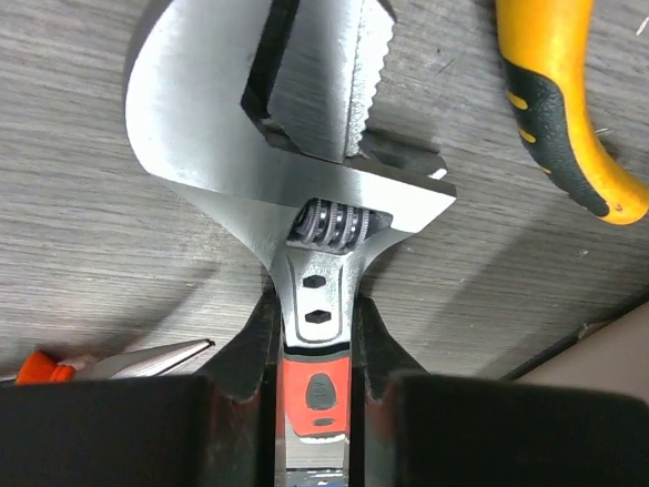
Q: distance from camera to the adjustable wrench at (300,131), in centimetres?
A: 8.3 cm.
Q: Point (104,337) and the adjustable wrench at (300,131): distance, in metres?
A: 0.122 m.
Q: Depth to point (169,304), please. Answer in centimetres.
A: 14.5 cm.
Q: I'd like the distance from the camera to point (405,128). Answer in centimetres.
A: 9.7 cm.
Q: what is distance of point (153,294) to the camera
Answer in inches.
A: 5.5 in.
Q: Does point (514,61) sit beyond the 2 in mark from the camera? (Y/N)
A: Y.
